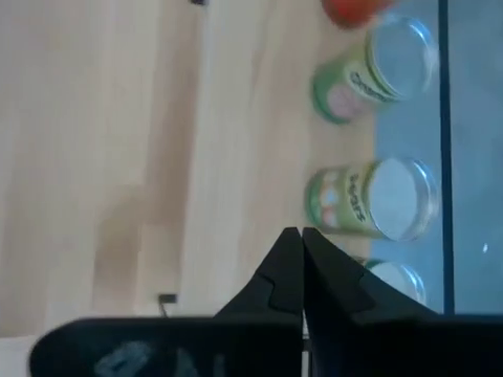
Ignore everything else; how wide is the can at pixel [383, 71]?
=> 59mm
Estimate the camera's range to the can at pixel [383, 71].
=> 263mm
